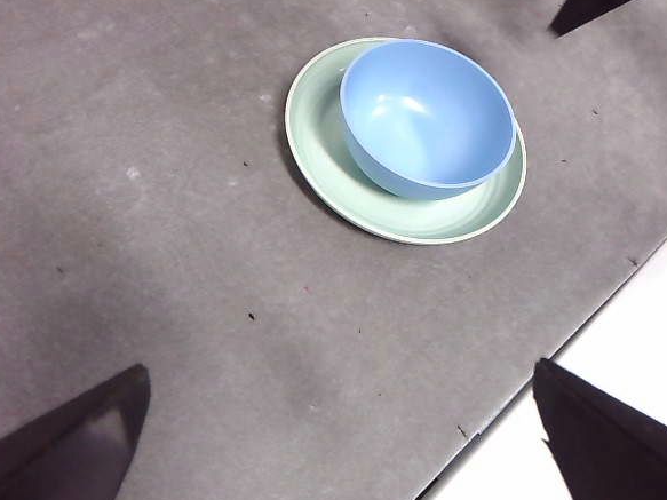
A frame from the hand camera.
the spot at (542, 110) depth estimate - 49.2 centimeters
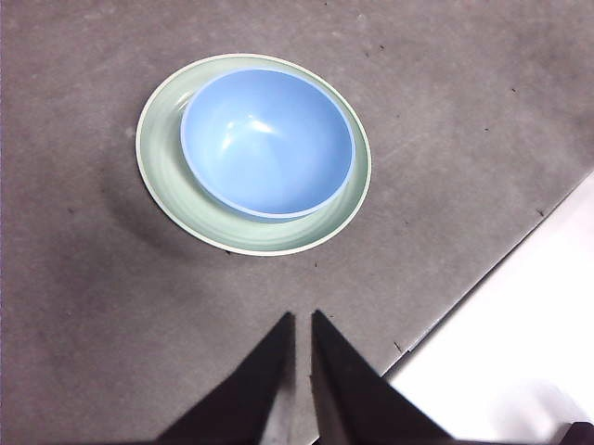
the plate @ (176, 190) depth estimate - 34.8 centimeters
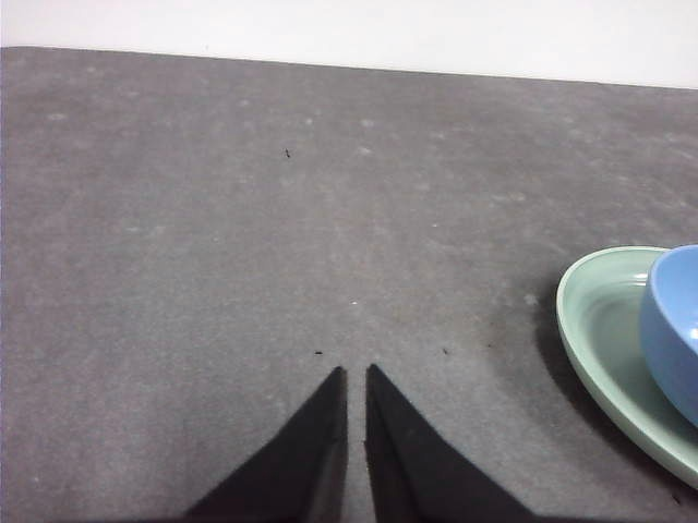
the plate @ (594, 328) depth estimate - 31.4 centimeters
